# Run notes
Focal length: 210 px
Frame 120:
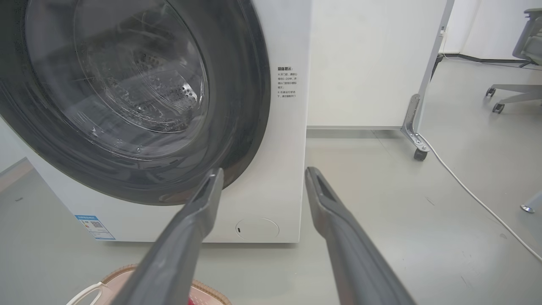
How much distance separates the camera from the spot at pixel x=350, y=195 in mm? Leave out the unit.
715
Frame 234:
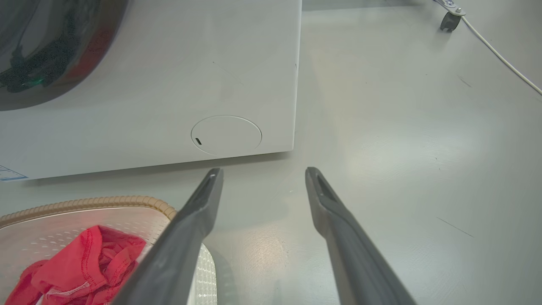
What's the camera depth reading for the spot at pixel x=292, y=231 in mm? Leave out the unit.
329
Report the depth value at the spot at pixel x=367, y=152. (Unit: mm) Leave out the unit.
394
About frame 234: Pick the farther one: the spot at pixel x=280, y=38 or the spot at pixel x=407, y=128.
spot at pixel x=407, y=128
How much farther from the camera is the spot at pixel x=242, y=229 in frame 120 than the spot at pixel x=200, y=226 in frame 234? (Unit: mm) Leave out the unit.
426
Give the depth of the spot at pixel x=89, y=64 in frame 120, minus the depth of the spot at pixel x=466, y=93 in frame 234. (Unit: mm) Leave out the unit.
-109
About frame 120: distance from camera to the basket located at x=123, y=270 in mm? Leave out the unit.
391
